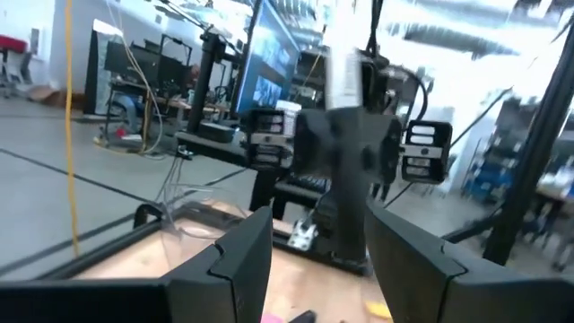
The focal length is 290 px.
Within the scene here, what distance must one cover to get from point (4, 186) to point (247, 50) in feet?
8.964

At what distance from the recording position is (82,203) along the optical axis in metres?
2.486

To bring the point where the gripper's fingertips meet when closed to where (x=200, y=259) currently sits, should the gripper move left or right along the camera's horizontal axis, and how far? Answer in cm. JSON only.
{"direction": "left", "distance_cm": 3.1}

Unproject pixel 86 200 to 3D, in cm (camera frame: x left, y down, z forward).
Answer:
(180.6, 32.1, 256.1)

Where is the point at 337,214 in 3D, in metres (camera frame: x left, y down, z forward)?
(-0.032, 0.033, 0.191)

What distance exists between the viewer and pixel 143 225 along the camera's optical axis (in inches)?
24.45

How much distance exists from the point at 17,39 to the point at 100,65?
5.012 feet

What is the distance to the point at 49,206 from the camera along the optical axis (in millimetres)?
2286

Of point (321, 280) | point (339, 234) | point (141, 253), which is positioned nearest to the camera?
point (339, 234)

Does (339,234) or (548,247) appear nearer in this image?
(339,234)

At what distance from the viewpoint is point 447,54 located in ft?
13.335

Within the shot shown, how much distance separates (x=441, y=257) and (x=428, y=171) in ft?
0.718

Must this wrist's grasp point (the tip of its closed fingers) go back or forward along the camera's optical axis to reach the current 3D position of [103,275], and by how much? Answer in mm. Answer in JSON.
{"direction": "forward", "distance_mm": 354}

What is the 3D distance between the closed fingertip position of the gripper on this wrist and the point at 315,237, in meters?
0.690

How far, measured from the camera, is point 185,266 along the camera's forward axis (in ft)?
0.211

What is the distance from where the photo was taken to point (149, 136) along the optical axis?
4762 mm

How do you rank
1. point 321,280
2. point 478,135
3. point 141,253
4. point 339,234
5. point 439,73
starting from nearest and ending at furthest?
point 339,234 → point 141,253 → point 321,280 → point 439,73 → point 478,135

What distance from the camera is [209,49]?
1.121 metres

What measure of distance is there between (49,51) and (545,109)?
6769 mm

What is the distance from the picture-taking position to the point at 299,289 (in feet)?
1.866

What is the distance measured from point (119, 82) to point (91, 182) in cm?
236.5

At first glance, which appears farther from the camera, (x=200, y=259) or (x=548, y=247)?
(x=548, y=247)

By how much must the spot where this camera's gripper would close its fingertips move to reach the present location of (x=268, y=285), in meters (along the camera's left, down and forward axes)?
(0.050, 0.214, 0.448)

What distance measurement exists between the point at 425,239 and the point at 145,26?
19.011 feet

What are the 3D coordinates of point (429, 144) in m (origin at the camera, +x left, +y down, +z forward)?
(-0.127, -0.018, 0.262)

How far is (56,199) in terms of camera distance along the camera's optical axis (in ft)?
7.958
